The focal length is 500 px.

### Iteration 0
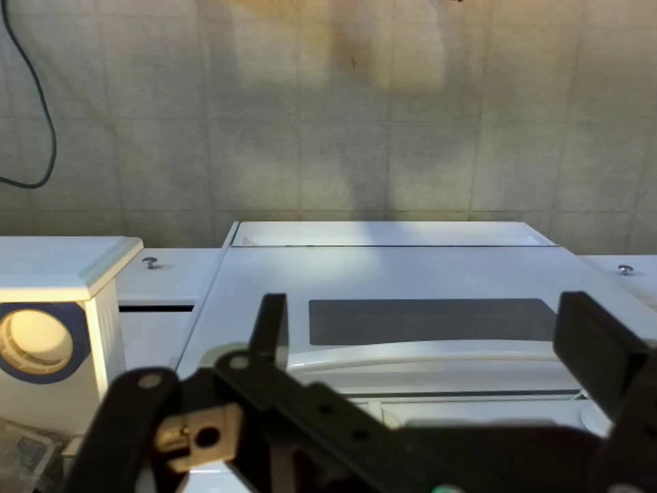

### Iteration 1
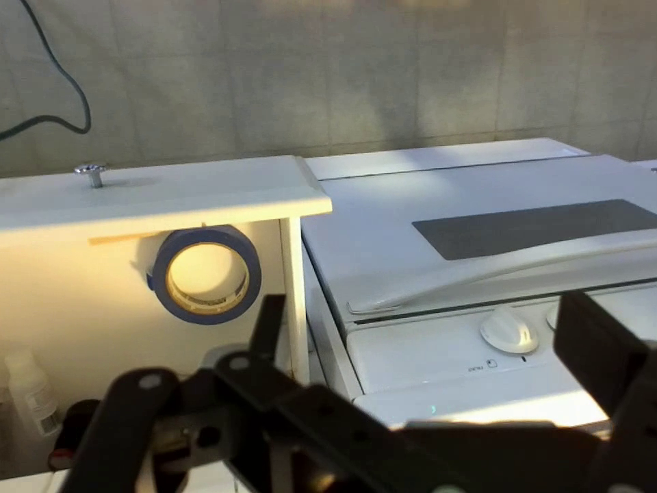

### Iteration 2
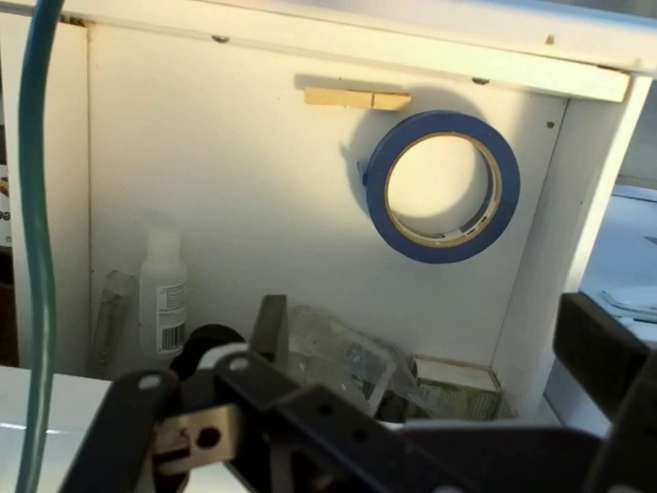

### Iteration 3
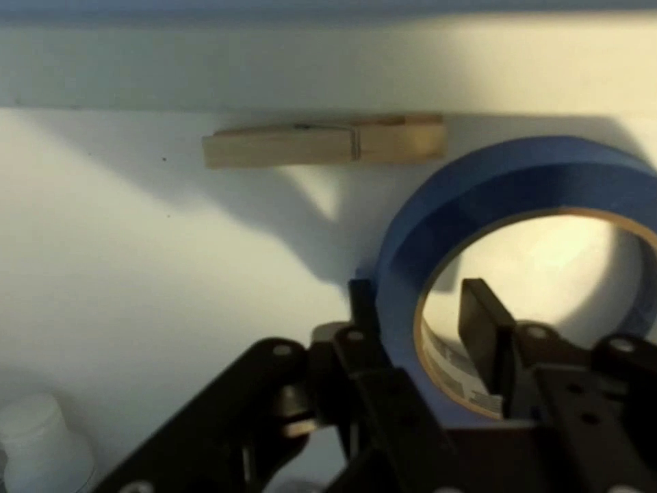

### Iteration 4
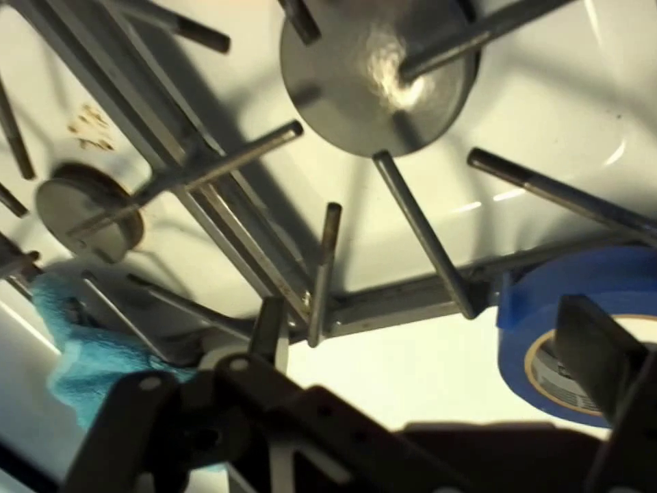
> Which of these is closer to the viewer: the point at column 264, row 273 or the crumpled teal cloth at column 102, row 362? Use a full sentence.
Between the point at column 264, row 273 and the crumpled teal cloth at column 102, row 362, the one that comes first in depth is the point at column 264, row 273.
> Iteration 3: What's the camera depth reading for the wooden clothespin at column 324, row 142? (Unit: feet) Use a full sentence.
The z-distance from the camera to the wooden clothespin at column 324, row 142 is 0.5 feet.
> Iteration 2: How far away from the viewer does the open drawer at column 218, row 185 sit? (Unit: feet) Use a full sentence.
The estimated depth of the open drawer at column 218, row 185 from the camera is 1.2 feet.
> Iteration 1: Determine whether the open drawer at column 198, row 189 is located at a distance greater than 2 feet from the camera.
No.
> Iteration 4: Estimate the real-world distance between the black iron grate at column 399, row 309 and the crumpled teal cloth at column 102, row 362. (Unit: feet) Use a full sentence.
The Euclidean distance from the black iron grate at column 399, row 309 to the crumpled teal cloth at column 102, row 362 measures 0.7 feet.
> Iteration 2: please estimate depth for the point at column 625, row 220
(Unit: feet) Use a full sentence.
The estimated depth of the point at column 625, row 220 from the camera is 2.2 feet.
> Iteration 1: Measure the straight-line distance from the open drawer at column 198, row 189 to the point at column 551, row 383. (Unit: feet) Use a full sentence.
The distance separating the open drawer at column 198, row 189 and the point at column 551, row 383 is roughly 1.2 feet.
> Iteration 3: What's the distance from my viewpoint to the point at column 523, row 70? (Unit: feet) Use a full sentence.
The camera's distance to the point at column 523, row 70 comes out to 0.2 feet.
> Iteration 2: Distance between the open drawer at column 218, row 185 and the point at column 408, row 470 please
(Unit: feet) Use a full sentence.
Taking depth into account, the open drawer at column 218, row 185 and the point at column 408, row 470 are 1.1 feet apart.
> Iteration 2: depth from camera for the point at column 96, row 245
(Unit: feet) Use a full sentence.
The estimated depth of the point at column 96, row 245 from the camera is 1.3 feet.
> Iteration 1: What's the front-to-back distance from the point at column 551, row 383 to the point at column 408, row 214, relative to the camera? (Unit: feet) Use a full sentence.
The difference in camera distance, the point at column 408, row 214 minus the point at column 551, row 383, is 1.2 feet.
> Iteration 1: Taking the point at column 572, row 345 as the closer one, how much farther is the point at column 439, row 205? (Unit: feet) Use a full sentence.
Subtracting the depth of the point at column 572, row 345 from that of the point at column 439, row 205 gives 2.3 feet.
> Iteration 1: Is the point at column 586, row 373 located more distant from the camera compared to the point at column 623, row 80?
No.
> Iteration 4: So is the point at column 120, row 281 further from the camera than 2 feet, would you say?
No.
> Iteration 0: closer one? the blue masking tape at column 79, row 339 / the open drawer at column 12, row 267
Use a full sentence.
Of the blue masking tape at column 79, row 339 and the open drawer at column 12, row 267, the camera is closer to the open drawer.
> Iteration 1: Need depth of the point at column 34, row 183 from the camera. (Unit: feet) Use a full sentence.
The point at column 34, row 183 sits 1.4 feet from the camera.
